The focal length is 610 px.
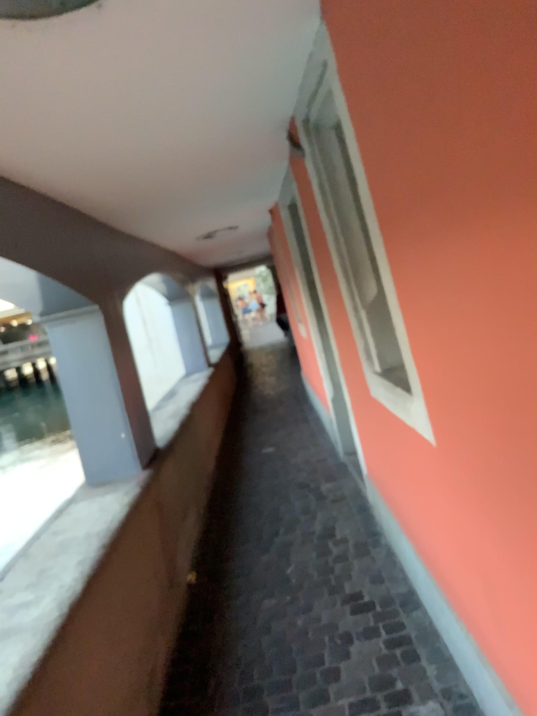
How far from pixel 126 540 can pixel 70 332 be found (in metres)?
1.08

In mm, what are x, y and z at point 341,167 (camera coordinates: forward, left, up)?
(2043, -249, 614)

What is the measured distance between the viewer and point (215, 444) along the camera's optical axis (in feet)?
16.3

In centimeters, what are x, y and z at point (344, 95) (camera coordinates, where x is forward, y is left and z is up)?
(147, -19, 62)

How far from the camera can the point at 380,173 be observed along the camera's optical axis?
1409 mm

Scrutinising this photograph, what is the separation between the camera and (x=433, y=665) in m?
2.09

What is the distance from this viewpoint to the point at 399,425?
2.08 meters

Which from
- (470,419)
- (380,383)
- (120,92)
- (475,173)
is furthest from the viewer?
(380,383)

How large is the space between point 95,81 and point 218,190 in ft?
6.07

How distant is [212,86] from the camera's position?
1803mm

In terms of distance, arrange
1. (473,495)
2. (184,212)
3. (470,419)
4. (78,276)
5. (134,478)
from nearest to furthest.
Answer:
(470,419) → (473,495) → (78,276) → (134,478) → (184,212)

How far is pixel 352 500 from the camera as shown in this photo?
3.71 meters

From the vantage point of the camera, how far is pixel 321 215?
8.16ft

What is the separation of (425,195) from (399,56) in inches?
9.4

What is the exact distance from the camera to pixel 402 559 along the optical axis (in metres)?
2.54

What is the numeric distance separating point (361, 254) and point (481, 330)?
122 centimetres

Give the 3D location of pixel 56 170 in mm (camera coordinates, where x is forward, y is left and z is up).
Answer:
(2230, 775, 659)

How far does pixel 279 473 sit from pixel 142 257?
1.86 m

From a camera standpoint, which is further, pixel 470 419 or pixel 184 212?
pixel 184 212

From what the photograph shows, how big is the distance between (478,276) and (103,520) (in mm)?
1907

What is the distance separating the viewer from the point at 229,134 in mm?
2357

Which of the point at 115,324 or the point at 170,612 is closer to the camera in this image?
the point at 170,612

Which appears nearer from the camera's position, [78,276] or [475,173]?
[475,173]
